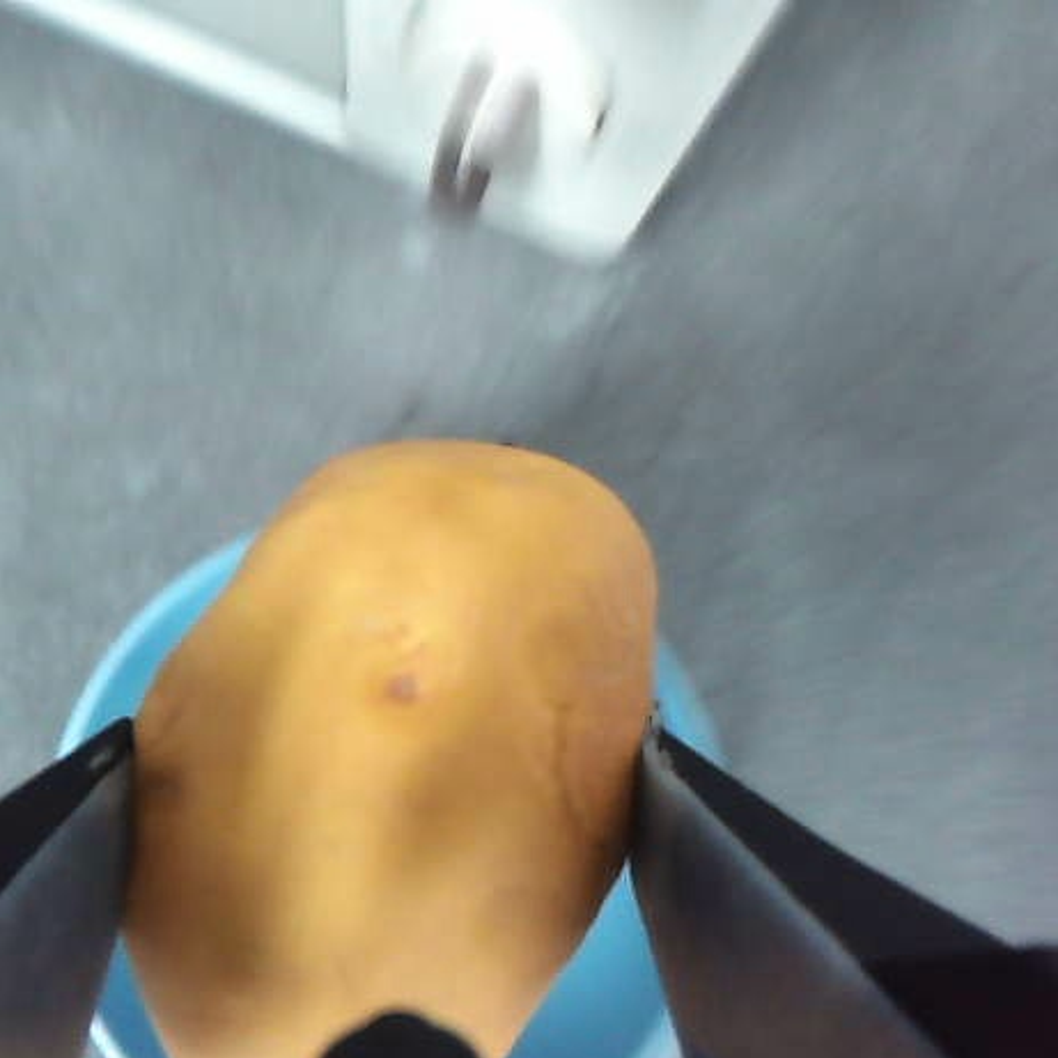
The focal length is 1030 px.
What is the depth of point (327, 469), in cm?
13.3
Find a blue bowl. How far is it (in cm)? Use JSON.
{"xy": [597, 1043], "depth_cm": 19.2}
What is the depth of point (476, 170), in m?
0.17
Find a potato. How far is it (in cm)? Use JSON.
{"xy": [389, 740], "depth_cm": 10.1}
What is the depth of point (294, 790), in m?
0.10
